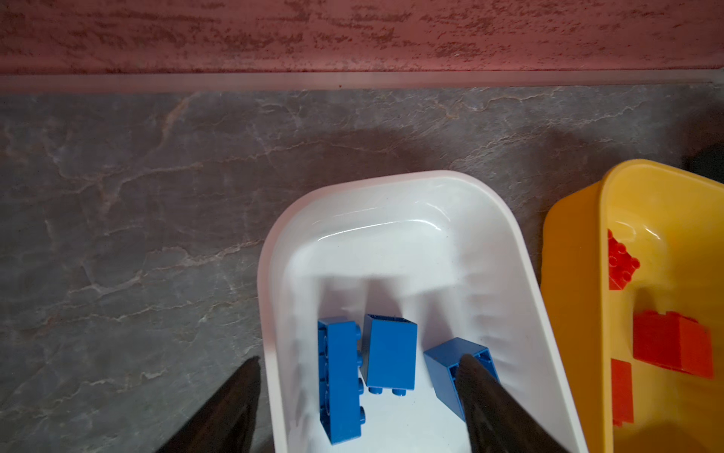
(1) Pushing it toward the image centre, which direction does the red lego at (x=622, y=385) go: right or left?
Solution: Left.
(2) Which half of the photo should I crop off to keep the red lego at (x=622, y=385), left or right?
Solution: Left.
